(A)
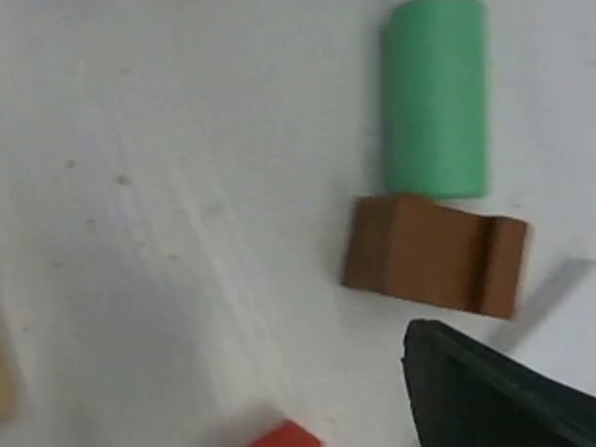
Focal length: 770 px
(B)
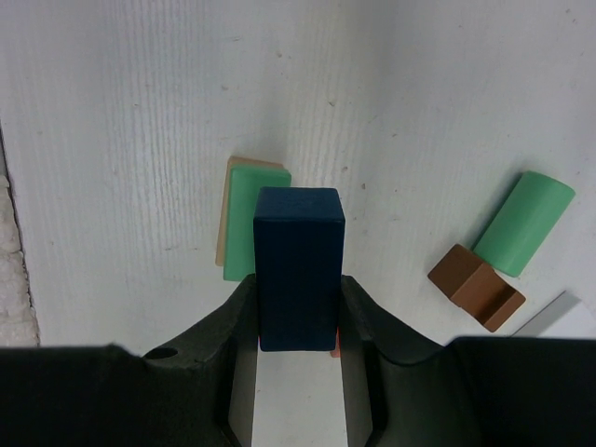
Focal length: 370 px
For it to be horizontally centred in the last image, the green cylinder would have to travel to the left.
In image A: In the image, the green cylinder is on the right.
